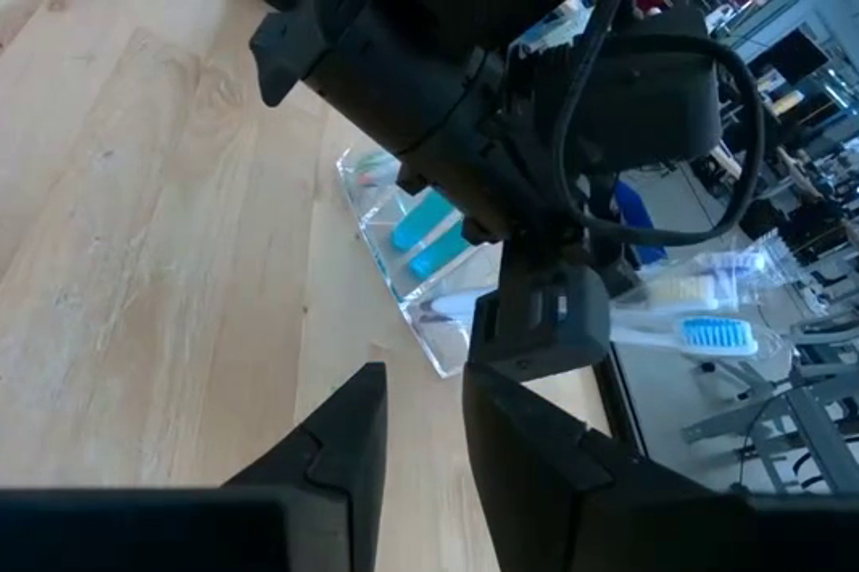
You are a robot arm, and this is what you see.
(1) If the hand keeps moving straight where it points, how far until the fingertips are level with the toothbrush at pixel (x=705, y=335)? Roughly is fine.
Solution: 0.12 m.
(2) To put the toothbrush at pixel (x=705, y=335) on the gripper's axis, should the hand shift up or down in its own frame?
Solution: Down.
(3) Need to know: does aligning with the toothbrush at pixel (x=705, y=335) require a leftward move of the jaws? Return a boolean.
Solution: False
